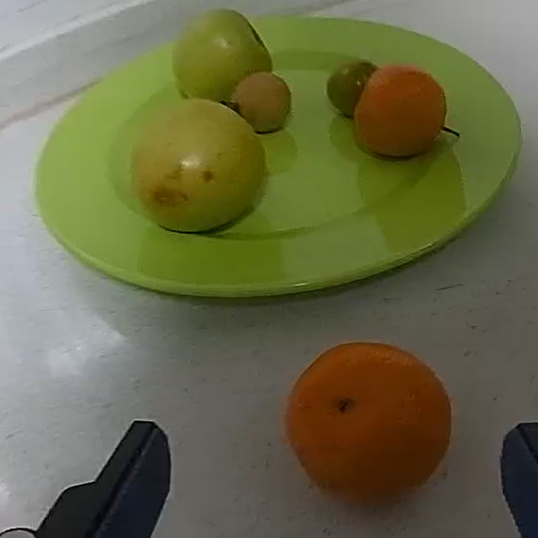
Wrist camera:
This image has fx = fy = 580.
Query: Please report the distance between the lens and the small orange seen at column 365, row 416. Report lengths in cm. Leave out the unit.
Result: 13.1
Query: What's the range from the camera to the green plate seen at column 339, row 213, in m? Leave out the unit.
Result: 0.222
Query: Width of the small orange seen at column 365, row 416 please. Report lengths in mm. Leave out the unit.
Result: 41
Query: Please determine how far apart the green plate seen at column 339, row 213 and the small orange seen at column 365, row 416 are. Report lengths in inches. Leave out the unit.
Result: 4.2
